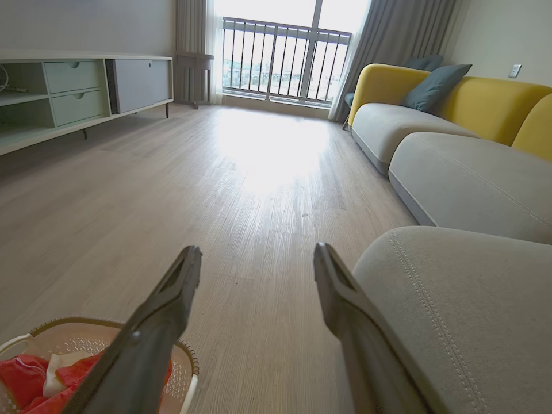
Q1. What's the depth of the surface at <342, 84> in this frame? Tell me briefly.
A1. 3.64 metres from the camera.

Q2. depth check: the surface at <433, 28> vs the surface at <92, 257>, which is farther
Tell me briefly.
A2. Probably the surface at <433, 28>.

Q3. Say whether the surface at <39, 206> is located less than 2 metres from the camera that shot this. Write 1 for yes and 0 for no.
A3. 1

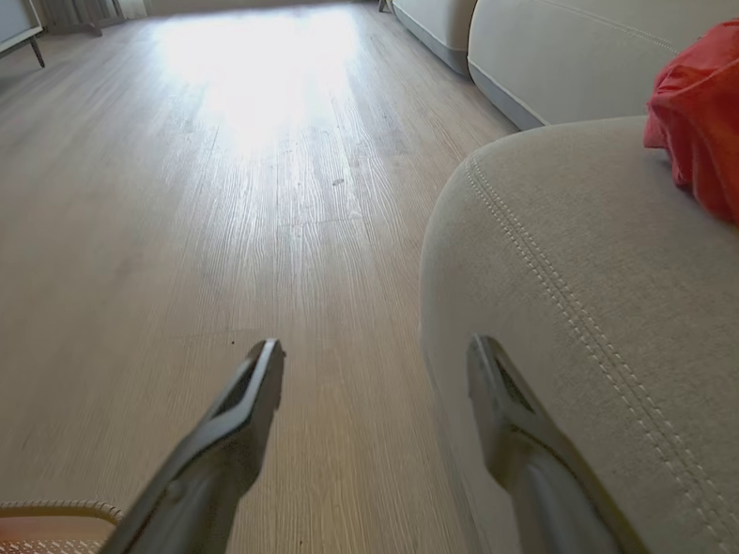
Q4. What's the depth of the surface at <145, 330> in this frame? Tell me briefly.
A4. 0.75 metres from the camera.

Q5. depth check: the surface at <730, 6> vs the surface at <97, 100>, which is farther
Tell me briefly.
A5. Probably the surface at <97, 100>.

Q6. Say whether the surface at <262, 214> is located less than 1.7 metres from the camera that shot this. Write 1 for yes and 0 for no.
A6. 1

